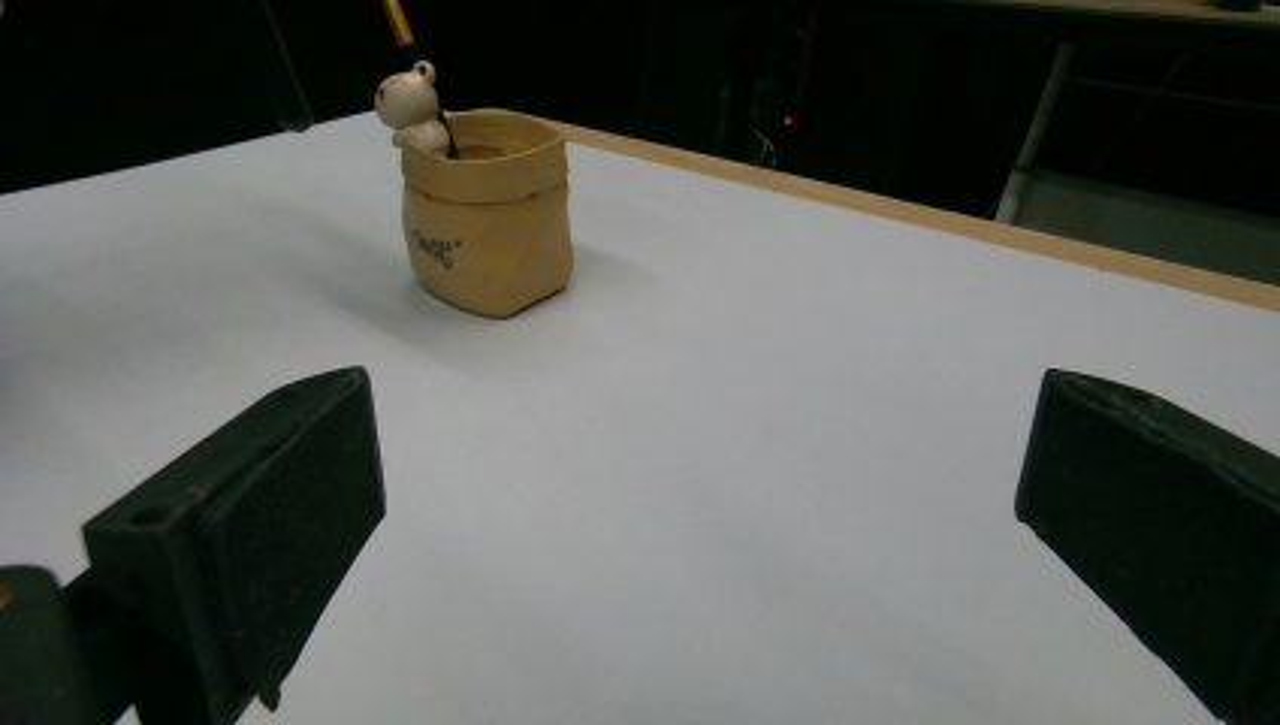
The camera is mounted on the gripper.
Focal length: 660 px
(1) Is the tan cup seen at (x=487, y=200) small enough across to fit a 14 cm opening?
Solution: Yes.
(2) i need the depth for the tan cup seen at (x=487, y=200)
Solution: That's 11.0 in.
